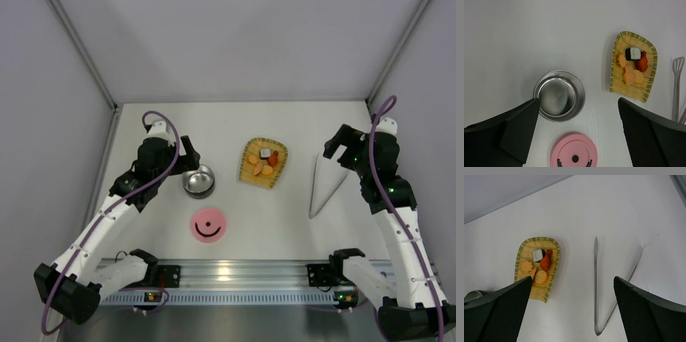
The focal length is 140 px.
How far into the scene is the yellow woven tray near (517, 262), counting from the camera? Roughly is fine.
0.48 m
How far into the scene is the spot at pixel (647, 255), counting from the camera? Roughly is fine.
0.38 m
How far into the scene is the spot at pixel (521, 198), counting from the camera? Roughly is fine.
0.60 m
How far into the scene is the spot at pixel (638, 259), counting from the camera? Roughly is fine.
0.38 m
How far into the scene is the spot at pixel (659, 291), counting from the camera? Roughly is fine.
0.35 m
